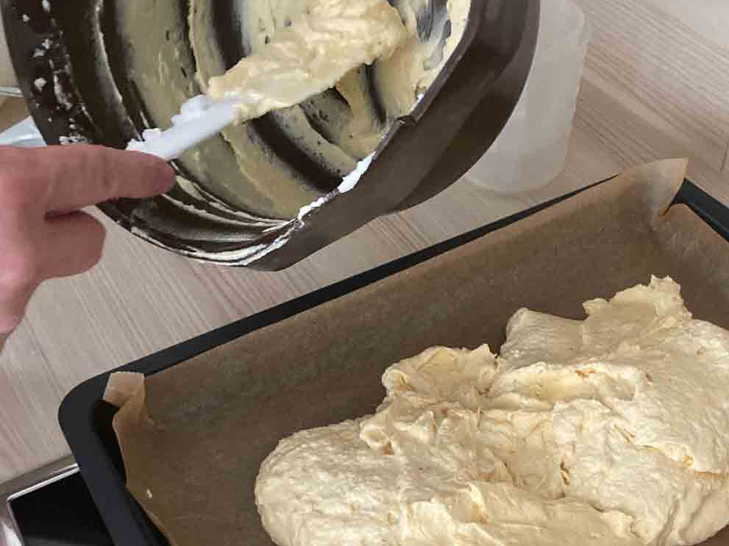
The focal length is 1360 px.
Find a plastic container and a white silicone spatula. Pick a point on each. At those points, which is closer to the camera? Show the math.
Plastic container: at (540, 105), depth ≈ 93.2 cm
White silicone spatula: at (188, 128), depth ≈ 70.5 cm
Depths: 70.5 < 93.2
Closer: white silicone spatula
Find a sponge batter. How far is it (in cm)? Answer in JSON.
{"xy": [520, 485], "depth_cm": 79.1}
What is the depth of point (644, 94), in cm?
100.6
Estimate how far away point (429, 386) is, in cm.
82.5
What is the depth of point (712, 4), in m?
0.903
